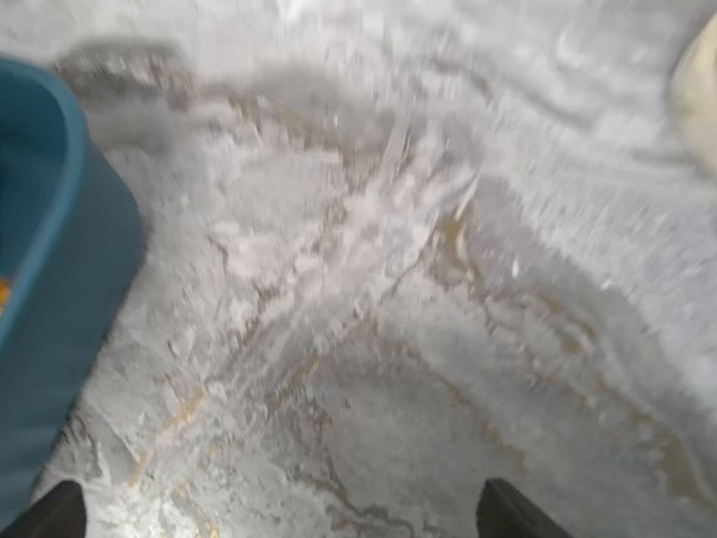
- Estimate depth: point [565, 343]. Reply in plain English.
- Maybe 16.9 centimeters.
- Measure how far point [23, 147] and point [279, 409] are from each other. Reply in plain English.
- That's roughly 18.1 centimeters.
- What's the range from the camera to point [279, 409]? Reply in plain English.
- Maybe 16.0 centimeters.
